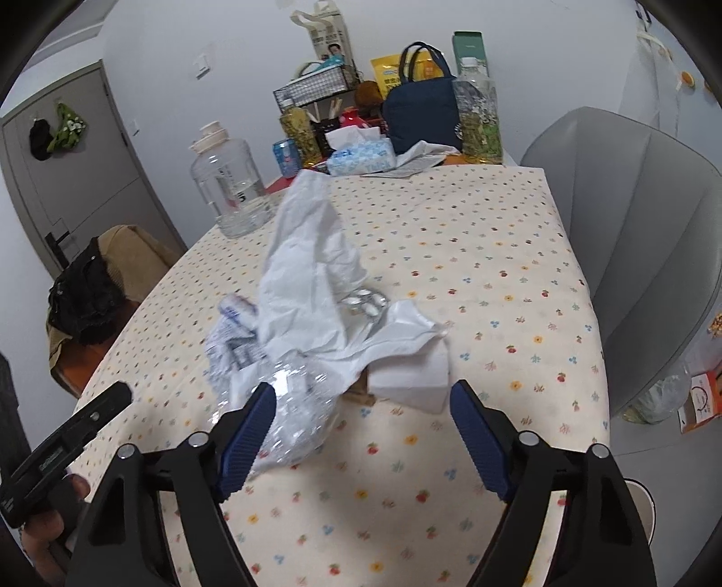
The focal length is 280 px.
Has the surface at (253, 166) got more than 21 centimetres of space between it and the camera? (yes/no) Yes
Locate a white wrapper and estimate the distance from the camera (cm). (312, 271), 16.6 centimetres
